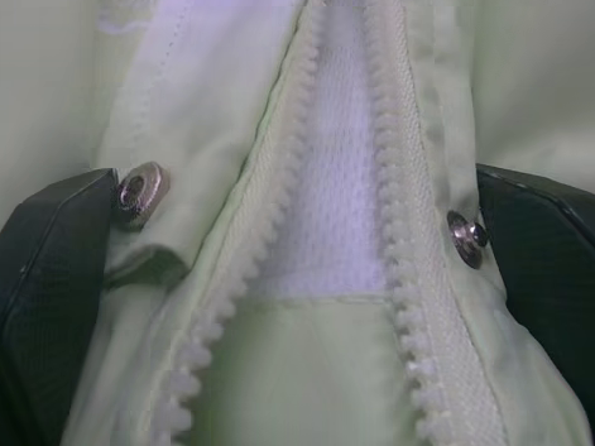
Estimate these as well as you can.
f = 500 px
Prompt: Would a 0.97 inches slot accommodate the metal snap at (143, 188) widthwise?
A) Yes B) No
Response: A) Yes

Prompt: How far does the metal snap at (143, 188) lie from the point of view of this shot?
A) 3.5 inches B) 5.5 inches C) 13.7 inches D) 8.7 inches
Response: A) 3.5 inches

